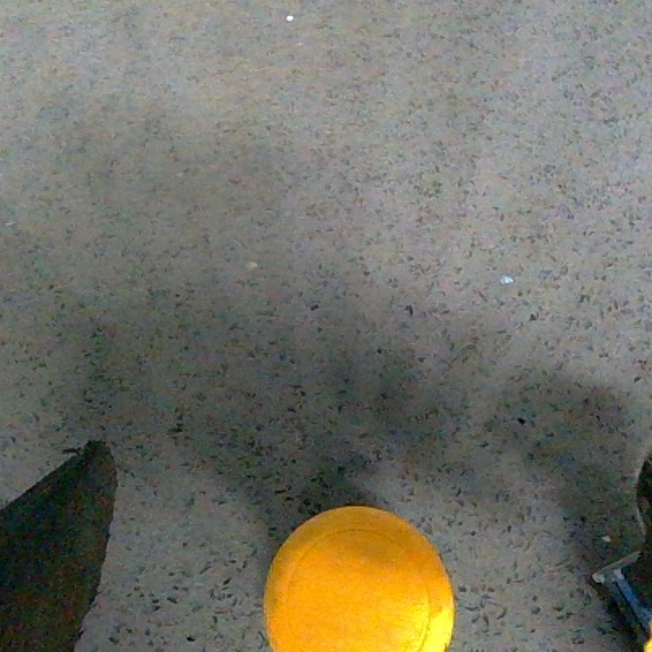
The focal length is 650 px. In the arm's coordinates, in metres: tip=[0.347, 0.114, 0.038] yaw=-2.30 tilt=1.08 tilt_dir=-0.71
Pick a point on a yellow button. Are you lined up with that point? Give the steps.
Yellow button: at (359, 605)
Spot straight below the gripper: (358, 529)
Gap right in the picture ≈ -0.001 m
Gap up in the picture ≈ -0.014 m
Picture right, in the arm's axes = (cos(yaw), sin(yaw)) = (cos(-2.30), sin(-2.30)) = (-0.666, -0.746)
Picture up, in the arm's axes = (-sin(yaw), cos(yaw)) = (0.746, -0.666)
Move = gap right × picture right + gap up × picture up = -0.001 × (-0.666, -0.746) + (-0.014) × (0.746, -0.666) = (-0.010, 0.010) m
New position = tip + move = (0.347, 0.114) + (-0.010, 0.010) = (0.337, 0.124) m
Distance to move = √((-0.010)² + 0.010²) = 0.014 m
Lined up (within 0.02 m)? 0.014 < 0.02, so yes
